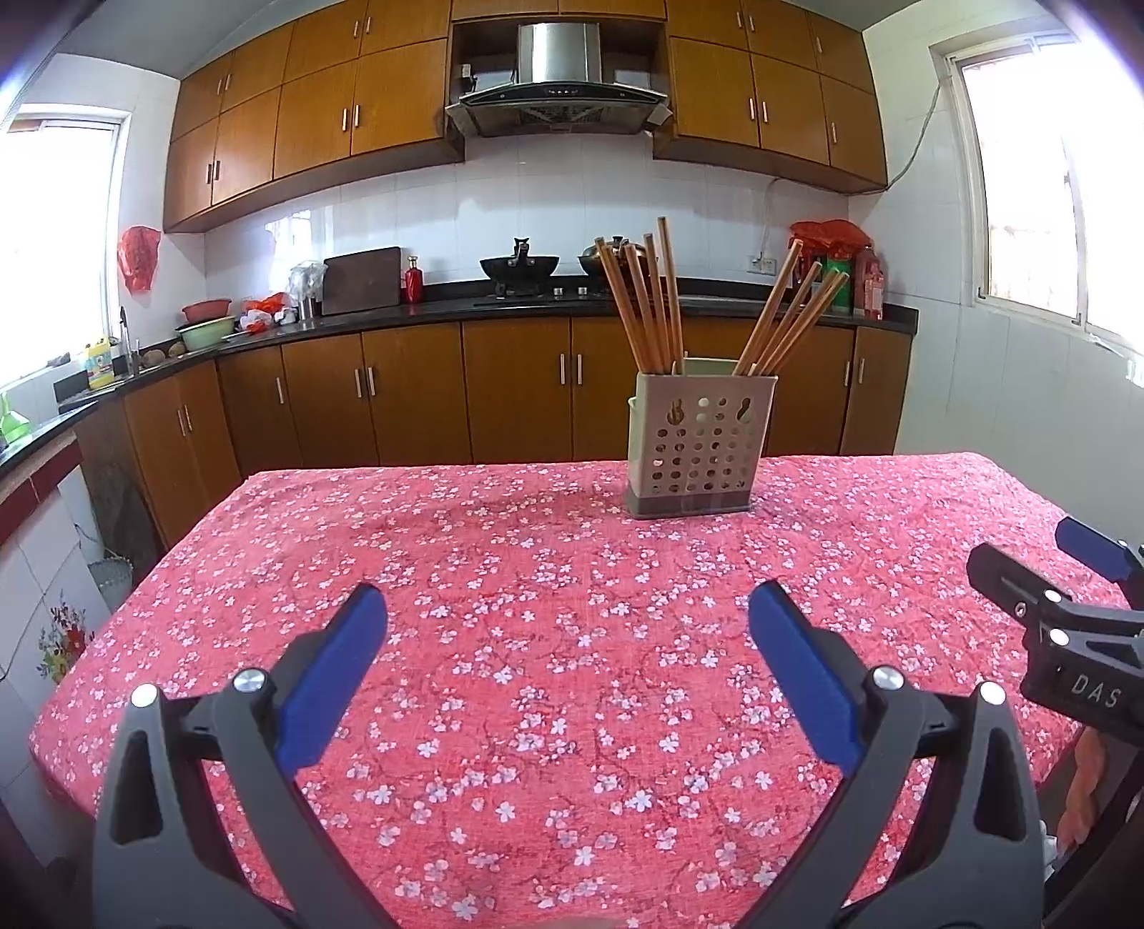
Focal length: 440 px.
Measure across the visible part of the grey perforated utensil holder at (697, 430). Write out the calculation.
Real span ≈ 15.2 cm
Edges: (698, 514), (704, 359)
Span in the image = √((704 − 698)² + (514 − 359)²) = 155 px
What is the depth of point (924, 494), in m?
0.435
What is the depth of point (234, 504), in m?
0.411
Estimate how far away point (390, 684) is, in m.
0.226
